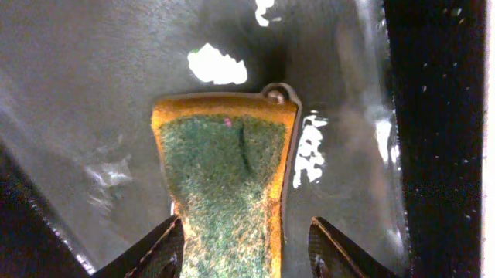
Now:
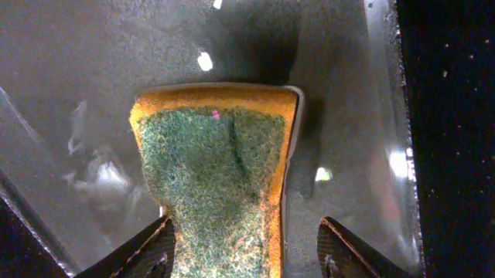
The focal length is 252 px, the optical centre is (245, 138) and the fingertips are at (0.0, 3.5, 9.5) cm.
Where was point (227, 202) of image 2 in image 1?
[235, 198]
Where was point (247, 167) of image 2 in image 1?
[253, 168]
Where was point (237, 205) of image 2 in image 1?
[244, 200]
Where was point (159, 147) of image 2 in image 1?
[178, 150]
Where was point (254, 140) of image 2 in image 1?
[259, 144]
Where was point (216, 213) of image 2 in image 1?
[226, 208]
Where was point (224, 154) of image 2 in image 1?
[234, 156]
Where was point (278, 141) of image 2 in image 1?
[280, 145]
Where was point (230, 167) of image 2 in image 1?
[239, 168]
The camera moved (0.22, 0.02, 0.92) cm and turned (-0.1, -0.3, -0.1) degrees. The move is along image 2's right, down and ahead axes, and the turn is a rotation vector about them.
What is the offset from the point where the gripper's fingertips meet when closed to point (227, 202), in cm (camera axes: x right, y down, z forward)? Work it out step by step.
In image 1: (235, 198)
Lens distortion: small
With the camera's turn undone = (235, 198) rotated by (0.1, 0.3, 0.1) degrees = (236, 198)
Parallax in x = 236 − 227 = 9 px, too small to triangulate
Depth by eye ≈ 9.4 cm
Right of the camera = (x − centre x) × depth ÷ focal length = (227 − 245) × 9.4 ÷ 252 = -0.7 cm
Down from the camera = (y − centre y) × depth ÷ focal length = (202 − 138) × 9.4 ÷ 252 = 2.4 cm
Offset = (right, down, depth) − fingertips = (-0.7, 2.4, 9.4) − (0.0, 3.5, 9.5) = (-0.7, -1.1, -0.1) cm
Between the fingers? maybe
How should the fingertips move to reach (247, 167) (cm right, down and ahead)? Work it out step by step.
In image 1: (253, 168)
Lens distortion: small
With the camera's turn undone = (253, 168) rotated by (0.1, 0.3, 0.1) degrees = (254, 168)
Parallax in x = 254 − 247 = 7 px, too small to triangulate
Depth by eye ≈ 9.0 cm
Right of the camera = (x − centre x) × depth ÷ focal length = (247 − 245) × 9.0 ÷ 252 = 0.1 cm
Down from the camera = (y − centre y) × depth ÷ focal length = (167 − 138) × 9.0 ÷ 252 = 1.0 cm
Offset = (right, down, depth) − fingertips = (0.1, 1.0, 9.0) − (0.0, 3.5, 9.5) = (0.1, -2.5, -0.5) cm
Between the fingers? no
